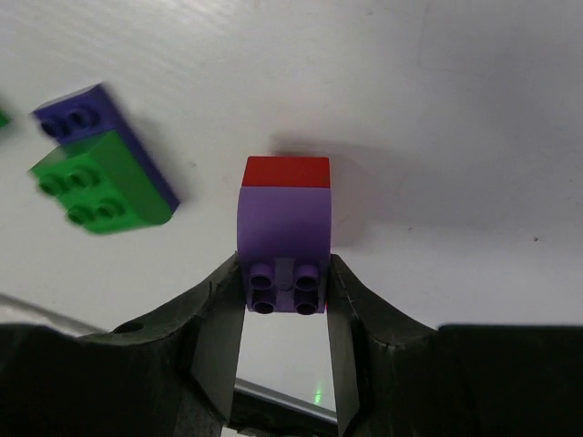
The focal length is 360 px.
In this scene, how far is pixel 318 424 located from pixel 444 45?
345 millimetres

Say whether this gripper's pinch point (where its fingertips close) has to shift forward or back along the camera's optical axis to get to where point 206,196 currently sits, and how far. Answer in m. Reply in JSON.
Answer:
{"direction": "forward", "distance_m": 0.025}

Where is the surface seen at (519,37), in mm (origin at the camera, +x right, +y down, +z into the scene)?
(70, -57, 113)

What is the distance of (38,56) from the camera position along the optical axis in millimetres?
137

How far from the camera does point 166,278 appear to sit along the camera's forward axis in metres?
0.22

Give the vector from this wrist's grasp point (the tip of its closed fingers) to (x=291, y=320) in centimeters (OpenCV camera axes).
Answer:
(0.0, 5.1, 9.0)

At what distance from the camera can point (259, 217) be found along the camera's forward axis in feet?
0.40

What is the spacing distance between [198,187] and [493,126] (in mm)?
128

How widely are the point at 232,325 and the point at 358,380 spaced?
2.35 inches

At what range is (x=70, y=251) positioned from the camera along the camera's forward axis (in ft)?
0.71

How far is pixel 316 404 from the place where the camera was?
33.0cm

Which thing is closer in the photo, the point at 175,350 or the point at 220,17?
the point at 175,350

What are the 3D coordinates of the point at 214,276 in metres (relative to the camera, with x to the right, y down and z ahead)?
(-0.027, 0.019, 0.114)

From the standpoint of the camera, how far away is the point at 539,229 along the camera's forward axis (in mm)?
163

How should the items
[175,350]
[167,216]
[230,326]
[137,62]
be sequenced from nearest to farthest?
[175,350] → [230,326] → [137,62] → [167,216]

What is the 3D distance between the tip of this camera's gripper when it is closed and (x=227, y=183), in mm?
48

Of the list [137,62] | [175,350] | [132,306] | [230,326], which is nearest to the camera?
[175,350]

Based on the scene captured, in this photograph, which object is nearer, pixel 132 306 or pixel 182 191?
pixel 182 191

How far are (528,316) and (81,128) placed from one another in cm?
24.8

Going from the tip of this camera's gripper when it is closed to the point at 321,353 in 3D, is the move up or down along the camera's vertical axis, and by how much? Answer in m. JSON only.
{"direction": "down", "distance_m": 0.083}

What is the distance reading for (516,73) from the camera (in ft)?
0.39

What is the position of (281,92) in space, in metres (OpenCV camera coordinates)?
(-0.006, -0.047, 0.135)

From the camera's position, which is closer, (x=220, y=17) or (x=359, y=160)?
(x=220, y=17)

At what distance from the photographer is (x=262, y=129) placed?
14.6 centimetres

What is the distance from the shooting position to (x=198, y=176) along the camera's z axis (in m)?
0.17

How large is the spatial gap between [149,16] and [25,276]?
214 mm

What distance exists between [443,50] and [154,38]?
0.329 ft
